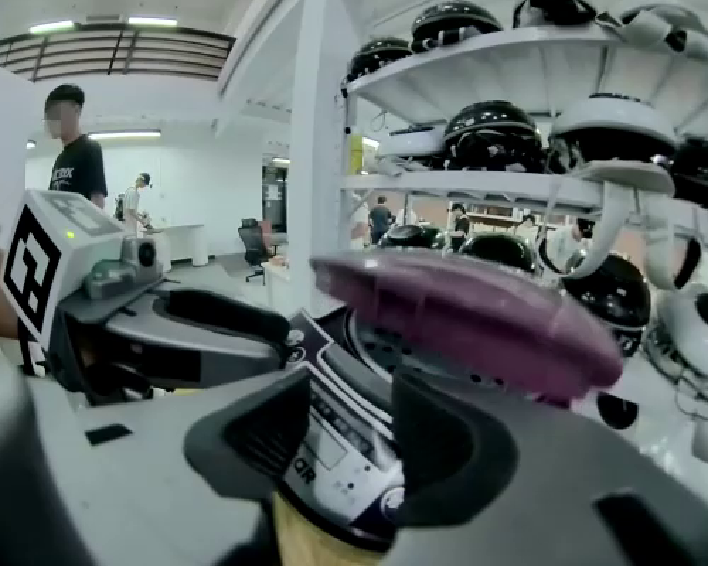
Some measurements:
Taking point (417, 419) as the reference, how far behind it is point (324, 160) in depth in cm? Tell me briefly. About 74.7 centimeters.
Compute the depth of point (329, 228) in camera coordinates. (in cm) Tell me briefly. It's roughly 94.9 centimeters from the lens.
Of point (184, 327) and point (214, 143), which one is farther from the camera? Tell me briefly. Point (214, 143) sits farther back.
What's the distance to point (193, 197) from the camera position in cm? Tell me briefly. Point (193, 197) sits about 324.3 centimeters away.
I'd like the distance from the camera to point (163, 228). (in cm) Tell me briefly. Around 298.0 centimeters.
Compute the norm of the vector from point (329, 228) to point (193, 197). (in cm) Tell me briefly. I get 393.8 centimeters.
